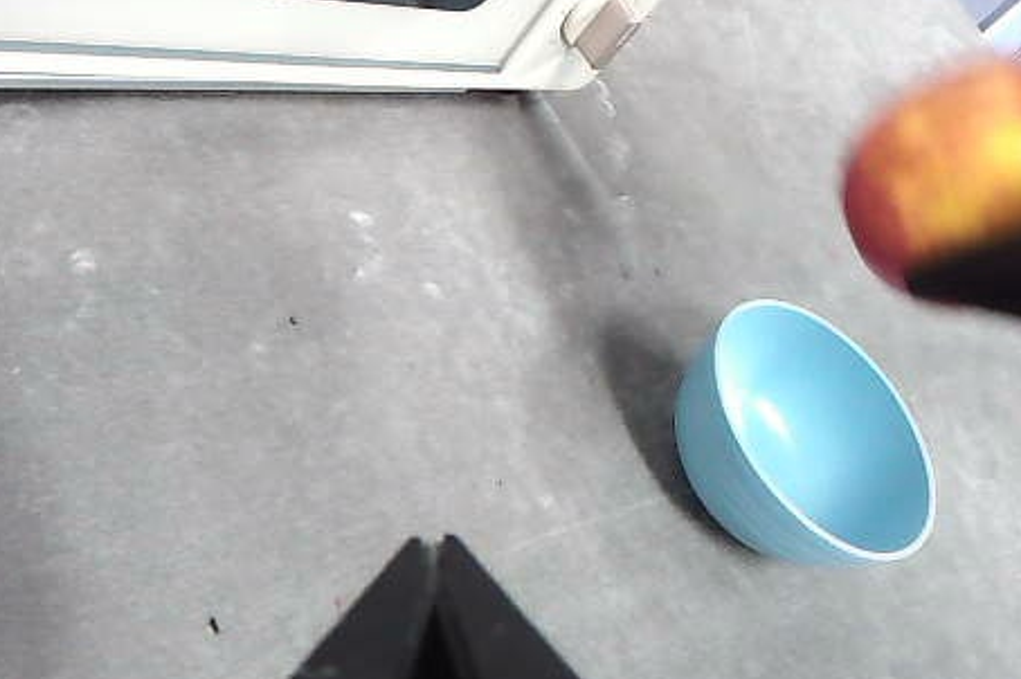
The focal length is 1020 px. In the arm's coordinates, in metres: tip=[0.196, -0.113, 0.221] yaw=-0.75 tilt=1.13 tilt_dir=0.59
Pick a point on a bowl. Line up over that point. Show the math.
Bowl: pixel (806, 435)
Going straight down, the gripper lands: below the image
Offset right in the image ≈ 0.287 m
Offset up in the image ≈ 0.221 m
Image right, in the arm's axes = (cos(yaw), sin(yaw)) = (cos(-0.75), sin(-0.75)) = (0.732, -0.682)
Image up, in the arm's axes = (-sin(yaw), cos(yaw)) = (0.682, 0.732)
Move = offset right × image right + offset up × image up = 0.287 × (0.732, -0.682) + 0.221 × (0.682, 0.732) = (0.361, -0.034) m
Target = tip + move = (0.196, -0.113) + (0.361, -0.034) = (0.557, -0.147) m
Length of the move = √(0.361² + (-0.034)²) = 0.363 m
Lined up before moving (within 0.02 m)? 0.363 ≥ 0.02, so no
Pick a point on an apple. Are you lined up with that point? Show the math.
Apple: pixel (986, 183)
Going straight down, the gripper lands: below the image
Offset right in the image ≈ 0.109 m
Offset up in the image ≈ 0.096 m
Image right, in the arm's axes = (cos(yaw), sin(yaw)) = (cos(-0.75), sin(-0.75)) = (0.732, -0.682)
Image up, in the arm's axes = (-sin(yaw), cos(yaw)) = (0.682, 0.732)
Move = offset right × image right + offset up × image up = 0.109 × (0.732, -0.682) + 0.096 × (0.682, 0.732) = (0.145, -0.004) m
Target = tip + move = (0.196, -0.113) + (0.145, -0.004) = (0.341, -0.117) m
Length of the move = √(0.145² + (-0.004)²) = 0.145 m
Lined up (within 0.02 m)? 0.145 ≥ 0.02, so no
